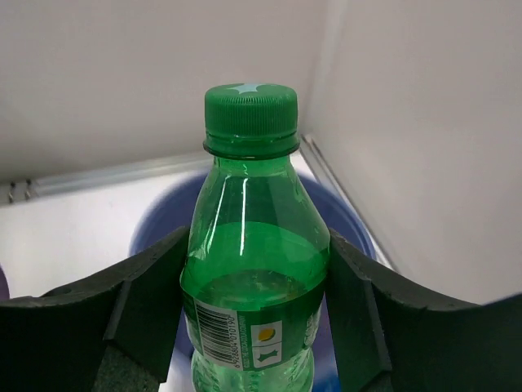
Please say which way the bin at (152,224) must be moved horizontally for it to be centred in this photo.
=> right
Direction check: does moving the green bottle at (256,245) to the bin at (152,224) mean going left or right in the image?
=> left
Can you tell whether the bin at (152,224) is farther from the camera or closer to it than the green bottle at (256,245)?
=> farther
